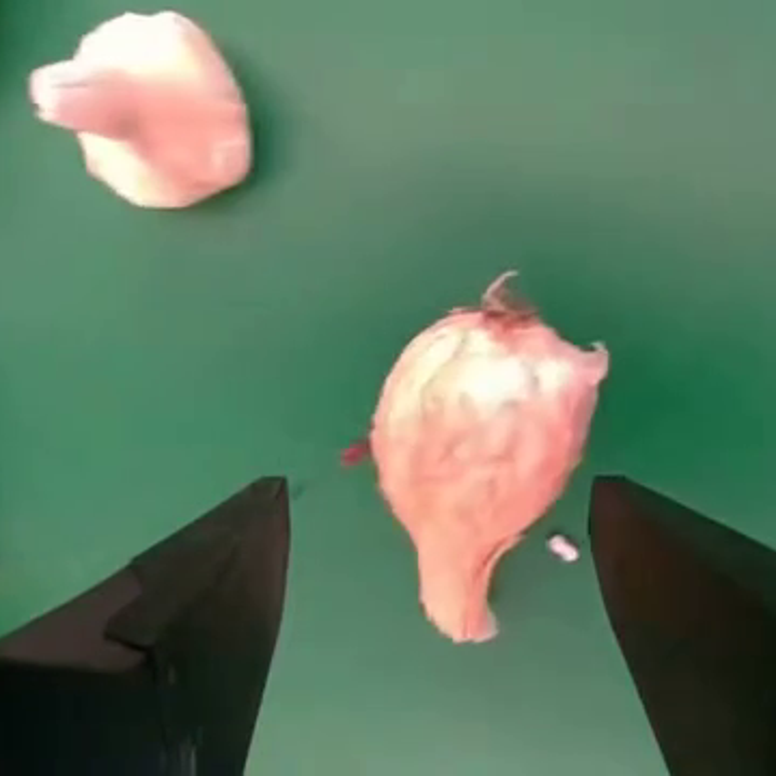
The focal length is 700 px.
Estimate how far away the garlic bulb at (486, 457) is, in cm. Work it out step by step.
Physical size ≈ 3.3 cm
Endpoints: (379, 406), (559, 493)
Apparent size = sqrt((559 - 379)^2 + (493 - 406)^2) = 200 px
Depth = focal length * physical size / apparent size = 700 * 3.3 / 200 = 11.6 cm
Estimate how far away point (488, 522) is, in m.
0.116
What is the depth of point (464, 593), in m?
0.127
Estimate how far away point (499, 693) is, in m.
0.152
